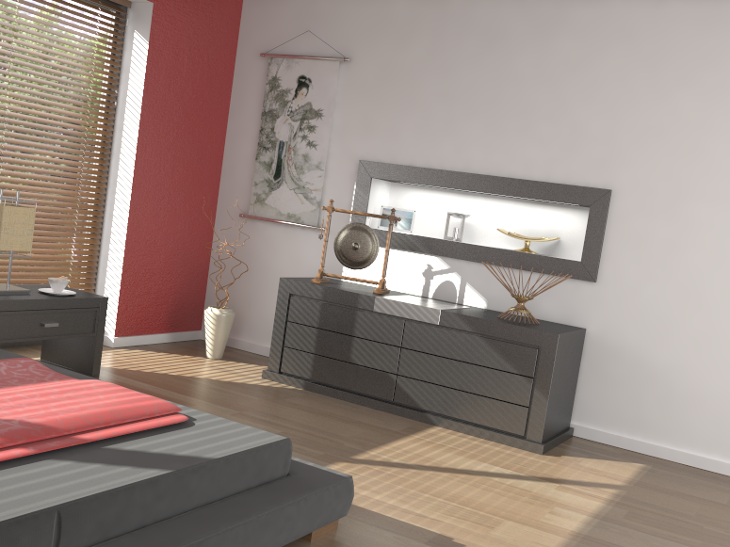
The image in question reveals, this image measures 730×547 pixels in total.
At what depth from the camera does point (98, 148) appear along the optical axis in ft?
16.9

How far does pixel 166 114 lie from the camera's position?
17.4 ft

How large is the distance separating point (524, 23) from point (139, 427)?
3.32 meters

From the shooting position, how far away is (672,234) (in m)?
4.33

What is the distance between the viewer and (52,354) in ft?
15.0

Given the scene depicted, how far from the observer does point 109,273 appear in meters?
5.26

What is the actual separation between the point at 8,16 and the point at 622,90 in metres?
3.28

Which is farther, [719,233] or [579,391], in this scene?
[579,391]

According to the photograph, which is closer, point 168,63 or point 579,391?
point 579,391

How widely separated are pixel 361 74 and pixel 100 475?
144 inches

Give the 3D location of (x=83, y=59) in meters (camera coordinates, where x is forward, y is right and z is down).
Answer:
(4.94, -1.63, -1.24)

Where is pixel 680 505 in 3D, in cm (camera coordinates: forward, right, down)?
(357, 138, 101)

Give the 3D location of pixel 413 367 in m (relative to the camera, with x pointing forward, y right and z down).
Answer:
(4.46, 0.26, 0.51)

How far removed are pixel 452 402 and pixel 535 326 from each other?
0.59 metres

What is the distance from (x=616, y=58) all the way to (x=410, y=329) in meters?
1.84

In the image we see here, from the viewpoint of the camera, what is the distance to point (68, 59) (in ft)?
16.1

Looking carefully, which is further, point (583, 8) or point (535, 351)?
point (583, 8)

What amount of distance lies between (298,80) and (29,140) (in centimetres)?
169

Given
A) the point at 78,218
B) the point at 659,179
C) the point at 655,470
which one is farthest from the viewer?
the point at 78,218

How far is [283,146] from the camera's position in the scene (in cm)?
556

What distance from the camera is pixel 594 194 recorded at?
4520 millimetres

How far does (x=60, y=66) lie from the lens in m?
4.81

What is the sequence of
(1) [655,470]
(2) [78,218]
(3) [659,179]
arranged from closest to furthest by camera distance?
1. (1) [655,470]
2. (3) [659,179]
3. (2) [78,218]
